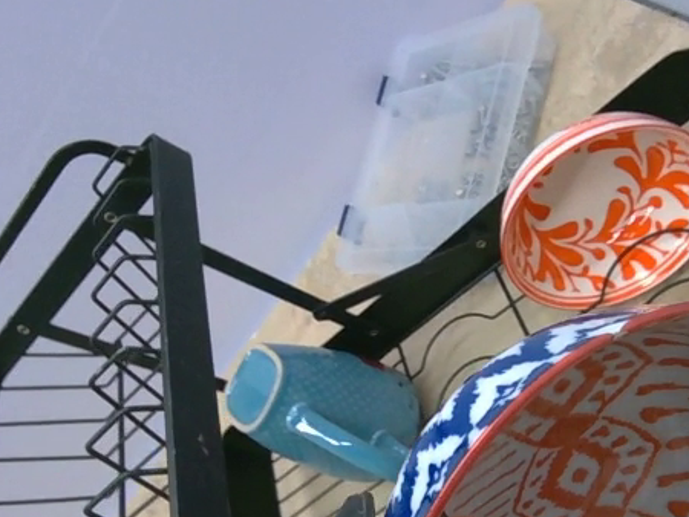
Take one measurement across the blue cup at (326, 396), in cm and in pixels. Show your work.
Real span ≈ 7.1 cm
Opposite edges: (303, 464), (342, 353)
Apparent span = sqrt((342 - 303)^2 + (464 - 353)^2) = 118 px
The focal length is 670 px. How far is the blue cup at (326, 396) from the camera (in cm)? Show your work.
Distance = focal length * real span / apparent span = 670 * 7.1 / 118 = 40.3 cm
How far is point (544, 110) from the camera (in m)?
0.47
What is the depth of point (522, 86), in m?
0.46
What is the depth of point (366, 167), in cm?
52.1
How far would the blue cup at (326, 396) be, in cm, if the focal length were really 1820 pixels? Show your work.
Distance = focal length * real span / apparent span = 1820 * 7.1 / 118 = 109.5 cm
